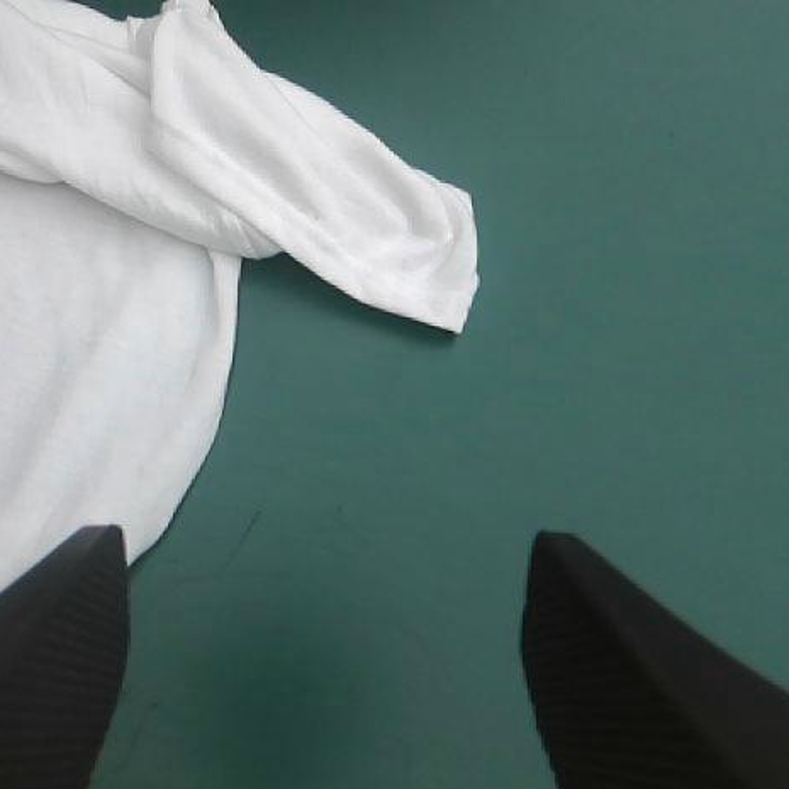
Prompt: Relative to my fingertips, how far to the side is the rumpled sleeve at [355, 223]?
Response: 0.6 inches to the right

Prompt: Question for the scene: gripper goes 8 inches ahead in its facing direction — is the rumpled sleeve at [355, 223] still beyond it? Return a boolean.
Response: true

